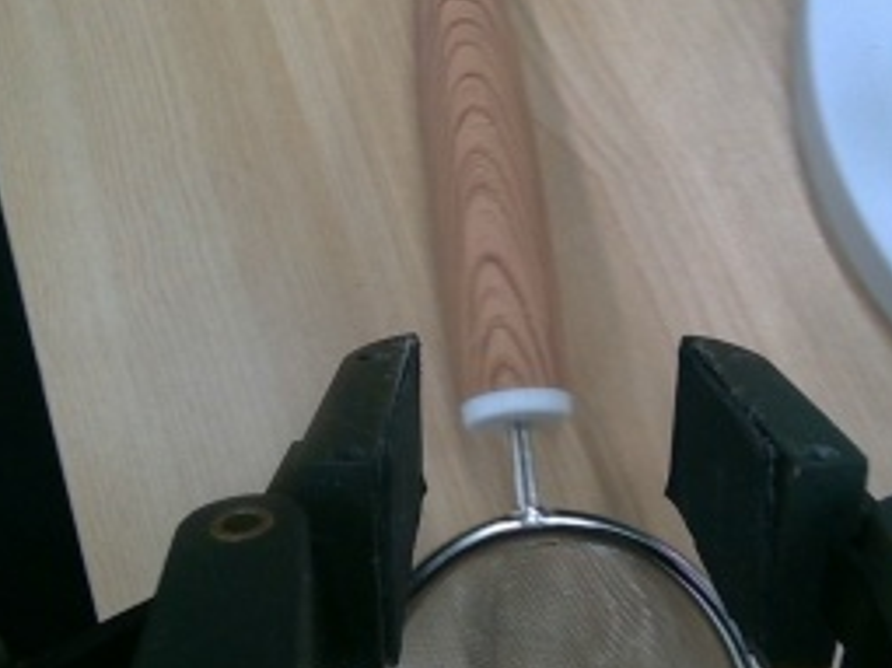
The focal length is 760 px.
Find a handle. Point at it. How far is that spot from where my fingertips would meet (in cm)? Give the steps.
Where the fingertips would meet: pixel (565, 418), depth ≈ 11.2 cm
Handle: pixel (494, 250), depth ≈ 13.8 cm
Forward = object depth − fingertip depth = 13.8 − 11.2 = 2.6 cm
Right of the fingertips ≈ -1.1 cm
Down from the fingertips ≈ -2.9 cm
Total distance = √(forward² + right² + down²) = √(2.6² + (-1.1)² + (-2.9)²) = 4.0 cm
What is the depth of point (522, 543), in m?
0.15
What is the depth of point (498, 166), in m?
0.14
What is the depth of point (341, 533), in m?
0.07
